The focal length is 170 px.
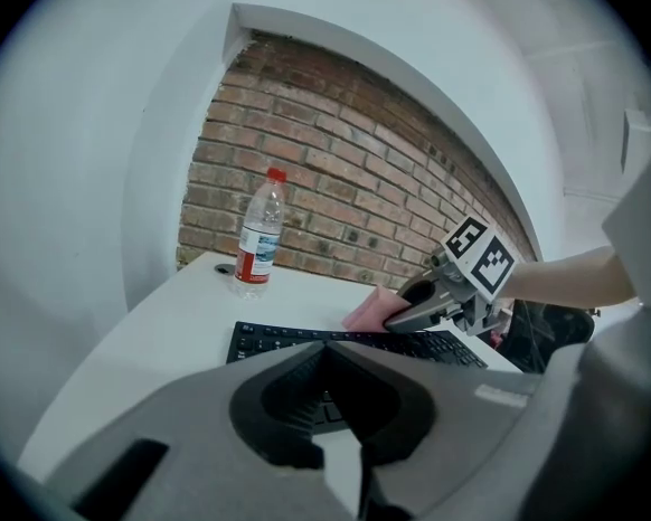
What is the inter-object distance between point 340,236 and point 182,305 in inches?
17.03

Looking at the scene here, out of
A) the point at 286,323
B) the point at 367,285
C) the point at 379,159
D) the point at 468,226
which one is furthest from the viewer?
the point at 367,285

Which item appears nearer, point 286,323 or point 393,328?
point 393,328

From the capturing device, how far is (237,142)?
36.0cm

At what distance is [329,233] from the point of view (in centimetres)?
50.3

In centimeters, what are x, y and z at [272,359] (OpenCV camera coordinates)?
(-2.7, 5.2, 7.7)

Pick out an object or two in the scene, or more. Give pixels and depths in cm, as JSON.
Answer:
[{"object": "keyboard", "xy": [292, 339], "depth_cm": 19.0}, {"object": "cloth", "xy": [366, 310], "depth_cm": 23.0}]

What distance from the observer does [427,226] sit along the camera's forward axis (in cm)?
60.0

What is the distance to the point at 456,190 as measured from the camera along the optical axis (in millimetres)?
596

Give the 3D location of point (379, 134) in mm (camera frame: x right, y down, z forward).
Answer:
(175, -401, 451)

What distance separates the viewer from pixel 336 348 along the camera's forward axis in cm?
9.6

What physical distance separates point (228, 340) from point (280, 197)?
22.5 cm

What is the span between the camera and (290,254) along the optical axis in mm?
489

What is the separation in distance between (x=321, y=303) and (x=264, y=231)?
7.71 inches

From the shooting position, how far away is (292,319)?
0.27 metres

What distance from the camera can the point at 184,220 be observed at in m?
0.38

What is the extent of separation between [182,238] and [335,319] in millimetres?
464

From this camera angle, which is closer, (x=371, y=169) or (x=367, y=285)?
(x=371, y=169)
